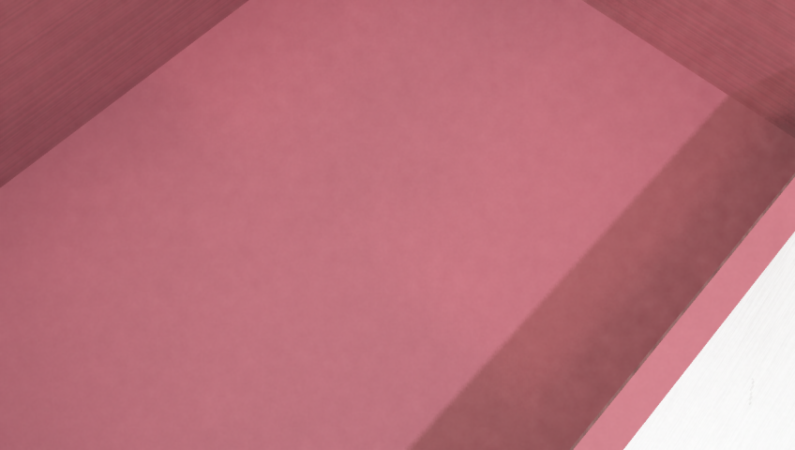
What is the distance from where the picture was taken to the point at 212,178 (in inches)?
9.53

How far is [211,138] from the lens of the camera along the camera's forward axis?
0.815 feet

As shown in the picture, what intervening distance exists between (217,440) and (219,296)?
0.038 metres

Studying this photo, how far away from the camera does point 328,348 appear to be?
219 mm

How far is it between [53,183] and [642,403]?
0.576ft

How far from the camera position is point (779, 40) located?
0.231 meters

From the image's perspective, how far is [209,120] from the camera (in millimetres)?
251

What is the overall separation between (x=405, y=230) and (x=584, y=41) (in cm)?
8.9

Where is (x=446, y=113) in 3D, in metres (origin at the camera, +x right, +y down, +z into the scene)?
(0.015, -0.034, 0.253)

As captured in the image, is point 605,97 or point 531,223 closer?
point 531,223

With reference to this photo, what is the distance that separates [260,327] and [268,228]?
3.0 cm

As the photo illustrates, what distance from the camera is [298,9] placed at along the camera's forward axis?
27.2cm

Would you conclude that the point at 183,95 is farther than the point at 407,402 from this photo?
Yes

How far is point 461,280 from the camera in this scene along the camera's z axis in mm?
228

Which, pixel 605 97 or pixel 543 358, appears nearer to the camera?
pixel 543 358

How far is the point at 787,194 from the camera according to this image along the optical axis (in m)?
0.167

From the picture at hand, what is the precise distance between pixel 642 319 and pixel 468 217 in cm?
5.5

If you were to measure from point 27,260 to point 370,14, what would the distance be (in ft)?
0.420

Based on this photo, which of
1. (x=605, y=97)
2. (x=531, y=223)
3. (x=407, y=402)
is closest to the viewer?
(x=407, y=402)

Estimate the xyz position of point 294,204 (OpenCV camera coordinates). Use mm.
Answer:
(-29, -6, 238)

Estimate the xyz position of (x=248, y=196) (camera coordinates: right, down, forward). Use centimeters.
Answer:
(-4.3, -0.8, 23.9)

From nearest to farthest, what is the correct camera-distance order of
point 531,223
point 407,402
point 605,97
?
point 407,402, point 531,223, point 605,97

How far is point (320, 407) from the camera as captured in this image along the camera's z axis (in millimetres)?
211
